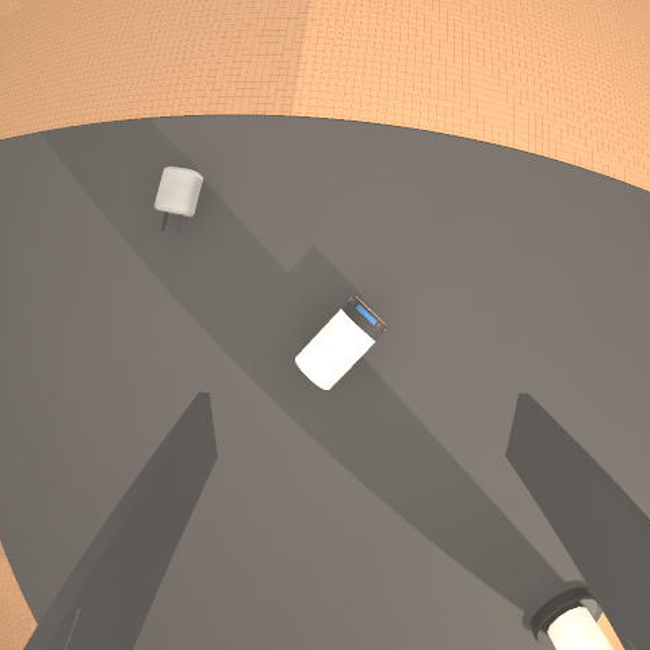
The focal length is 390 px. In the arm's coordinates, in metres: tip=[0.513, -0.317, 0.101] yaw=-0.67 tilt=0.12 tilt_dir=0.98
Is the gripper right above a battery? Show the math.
Battery: pixel (340, 343)
Going straight down, the gripper lands at: (351, 341)
Gap right in the picture ≈ -0.007 m
Gap up in the picture ≈ -0.002 m
Picture right, in the arm's axes = (cos(yaw), sin(yaw)) = (cos(-0.67), sin(-0.67)) = (0.784, -0.621)
Picture up, in the arm's axes = (-sin(yaw), cos(yaw)) = (0.621, 0.784)
Move = gap right × picture right + gap up × picture up = -0.007 × (0.784, -0.621) + (-0.002) × (0.621, 0.784) = (-0.007, 0.003) m
Goal = tip + move = (0.513, -0.317) + (-0.007, 0.003) = (0.506, -0.314) m
Length of the move = √((-0.007)² + 0.003²) = 0.008 m
Lined up (within 0.02 m)? 0.008 < 0.02, so yes
